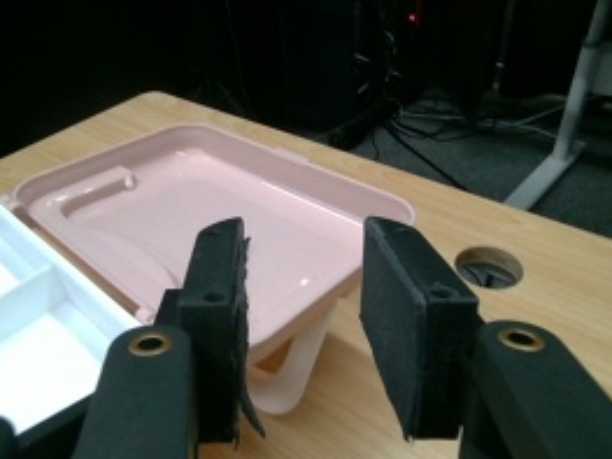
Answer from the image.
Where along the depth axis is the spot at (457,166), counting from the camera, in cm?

175.3cm.

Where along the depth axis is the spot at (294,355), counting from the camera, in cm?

26.7cm.

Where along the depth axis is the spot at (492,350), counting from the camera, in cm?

6.8cm.

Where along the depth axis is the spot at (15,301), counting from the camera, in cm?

22.8cm.

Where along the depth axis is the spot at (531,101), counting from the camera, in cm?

202.7cm.

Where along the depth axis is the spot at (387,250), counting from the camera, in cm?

8.9cm.

